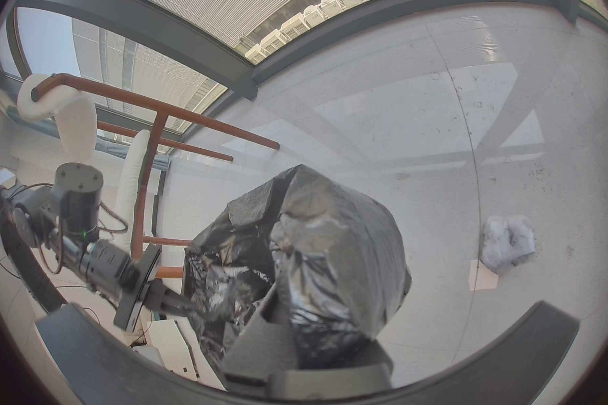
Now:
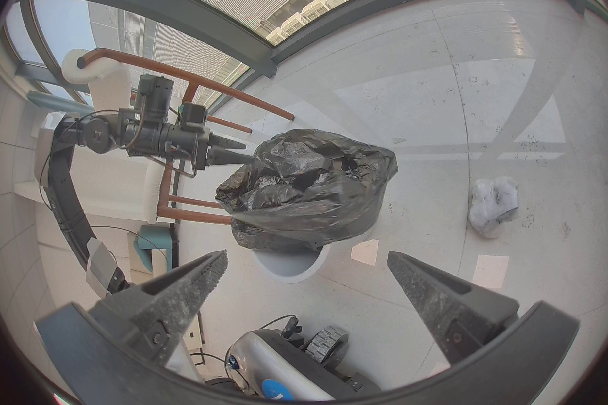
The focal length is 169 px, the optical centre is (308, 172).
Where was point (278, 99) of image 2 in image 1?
[261, 125]
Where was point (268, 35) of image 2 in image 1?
[247, 52]
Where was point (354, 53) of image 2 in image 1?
[344, 74]
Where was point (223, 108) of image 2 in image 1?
[200, 132]
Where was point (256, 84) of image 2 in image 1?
[235, 106]
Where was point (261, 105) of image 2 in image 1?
[242, 136]
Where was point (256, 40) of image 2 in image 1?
[235, 59]
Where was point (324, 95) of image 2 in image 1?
[312, 121]
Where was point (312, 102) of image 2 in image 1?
[299, 129]
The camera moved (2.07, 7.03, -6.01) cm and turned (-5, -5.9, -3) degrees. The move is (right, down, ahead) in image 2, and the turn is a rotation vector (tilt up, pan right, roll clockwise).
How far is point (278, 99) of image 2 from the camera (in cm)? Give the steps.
Match in image 1: (261, 125)
Lens distortion: small
With the camera's turn undone = (261, 125) rotated by (5, 5.9, 3) degrees = (281, 108)
Disparity in y = 108 - 99 = 9 px, too small to triangulate
Estimated depth ≈ 76.8 cm
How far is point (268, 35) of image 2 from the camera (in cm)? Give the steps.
Match in image 1: (247, 52)
Lens distortion: too large to triangulate
Estimated depth ≈ 75.2 cm
